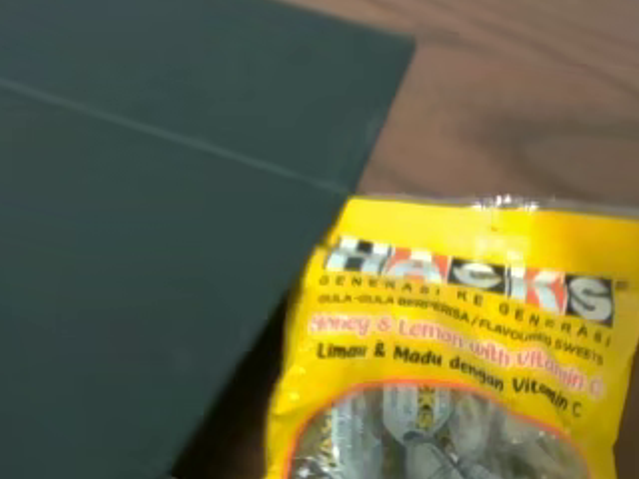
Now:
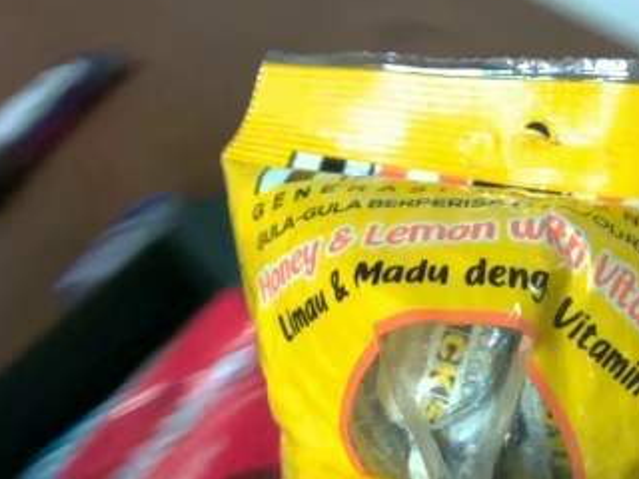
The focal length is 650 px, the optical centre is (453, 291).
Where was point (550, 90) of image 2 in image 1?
moved
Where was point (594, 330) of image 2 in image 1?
moved
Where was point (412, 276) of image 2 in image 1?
moved
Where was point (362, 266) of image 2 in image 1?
moved
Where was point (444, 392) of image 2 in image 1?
moved
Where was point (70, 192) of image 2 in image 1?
out of view
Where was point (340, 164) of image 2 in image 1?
moved
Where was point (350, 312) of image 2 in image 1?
moved
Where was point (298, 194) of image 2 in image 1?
moved
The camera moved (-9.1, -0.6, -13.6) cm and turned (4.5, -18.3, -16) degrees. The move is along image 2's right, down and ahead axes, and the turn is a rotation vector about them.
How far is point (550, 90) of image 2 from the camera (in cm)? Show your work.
Same point in image 1: it moved, so can't triangulate
Estimated depth ~ 11.2 cm
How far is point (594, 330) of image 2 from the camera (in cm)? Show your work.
Same point in image 1: it moved, so can't triangulate
Estimated depth ~ 9.3 cm
